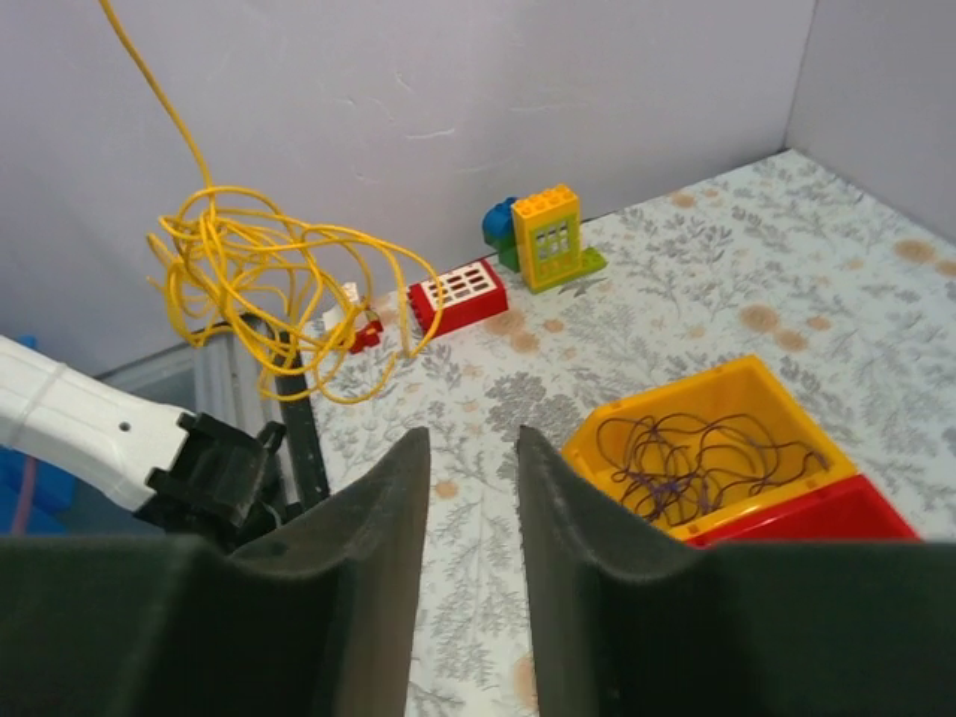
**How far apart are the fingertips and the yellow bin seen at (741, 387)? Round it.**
That's about 39 cm.

